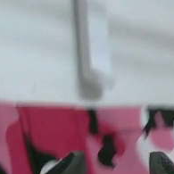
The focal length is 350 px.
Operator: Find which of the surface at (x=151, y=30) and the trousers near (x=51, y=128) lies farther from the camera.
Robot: the surface at (x=151, y=30)
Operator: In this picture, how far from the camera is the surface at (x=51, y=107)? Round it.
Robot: 34 cm
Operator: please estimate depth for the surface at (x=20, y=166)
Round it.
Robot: 30 cm
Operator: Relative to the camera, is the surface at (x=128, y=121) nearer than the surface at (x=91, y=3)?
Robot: yes
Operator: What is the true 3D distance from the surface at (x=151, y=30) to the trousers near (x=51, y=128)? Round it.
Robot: 23 cm
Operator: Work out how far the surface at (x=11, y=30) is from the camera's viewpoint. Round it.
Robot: 38 cm
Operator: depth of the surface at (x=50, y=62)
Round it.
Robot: 39 cm
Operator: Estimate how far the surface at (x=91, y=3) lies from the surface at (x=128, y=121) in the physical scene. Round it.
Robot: 15 cm
